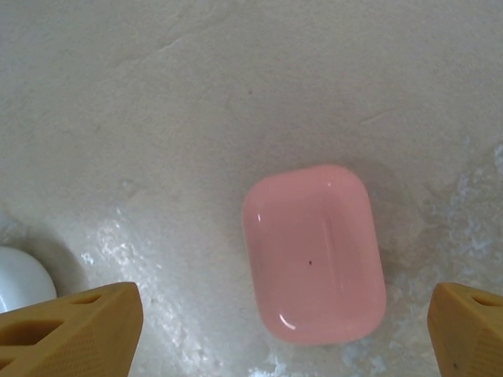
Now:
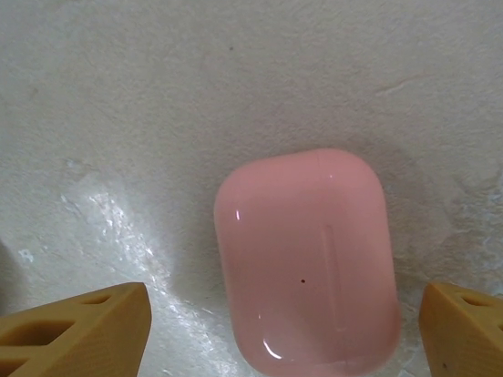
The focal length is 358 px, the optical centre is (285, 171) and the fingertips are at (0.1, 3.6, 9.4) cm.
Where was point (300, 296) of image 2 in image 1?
[308, 275]
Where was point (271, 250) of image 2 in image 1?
[285, 241]
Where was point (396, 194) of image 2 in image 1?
[380, 198]
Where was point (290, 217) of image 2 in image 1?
[298, 215]
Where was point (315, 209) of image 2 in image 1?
[317, 209]
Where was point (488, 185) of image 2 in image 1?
[450, 189]
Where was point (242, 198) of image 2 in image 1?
[262, 204]
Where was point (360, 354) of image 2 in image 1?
[356, 323]
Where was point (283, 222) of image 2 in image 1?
[293, 220]
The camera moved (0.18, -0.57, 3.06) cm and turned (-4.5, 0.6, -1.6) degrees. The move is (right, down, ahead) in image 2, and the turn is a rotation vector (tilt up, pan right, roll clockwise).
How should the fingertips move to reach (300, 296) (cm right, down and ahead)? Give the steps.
In image 1: (308, 275)
Lens distortion: small
Without the rotation = (308, 275) rotated by (4.5, -0.6, 1.6) degrees = (301, 246)
Shift in y = 246 - 296 = -50 px
Pixels from centre = 246 - 171 = 75 px
Depth = (focal length * move down - pixels from centre * move ahead) / shift = (358 * (-0.57) - 75 * 3.06) / (-50) = (-204.06 - 229.5) / (-50) = -433.56 / (-50) = 8.7 cm
Right of the camera = (x - centre x) * depth / focal length = (300 - 285) * 8.7 / 358 = 0.4 cm
Down from the camera = (y - centre y) * depth / focal length = (296 - 171) * 8.7 / 358 = 3.0 cm
Offset = (right, down, depth) - fingertips = (0.4, 3.0, 8.7) - (0.1, 3.6, 9.4) = (0.3, -0.6, -0.7) cm
If I closed now, would that point be between the fingertips? yes
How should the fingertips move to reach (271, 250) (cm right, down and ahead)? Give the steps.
In image 1: (285, 241)
Lens distortion: small
Without the rotation = (285, 241) rotated by (4.5, -0.6, 1.6) degrees = (280, 212)
Shift in y = 212 - 250 = -38 px
Pixels from centre = 212 - 171 = 41 px
Depth = (focal length * move down - pixels from centre * move ahead) / shift = (358 * (-0.57) - 41 * 3.06) / (-38) = (-204.06 - 125.46) / (-38) = -329.52 / (-38) = 8.7 cm
Right of the camera = (x - centre x) * depth / focal length = (271 - 285) * 8.7 / 358 = -0.3 cm
Down from the camera = (y - centre y) * depth / focal length = (250 - 171) * 8.7 / 358 = 1.9 cm
Offset = (right, down, depth) - fingertips = (-0.3, 1.9, 8.7) - (0.1, 3.6, 9.4) = (-0.4, -1.7, -0.7) cm
If I closed now, would that point be between the fingertips? maybe
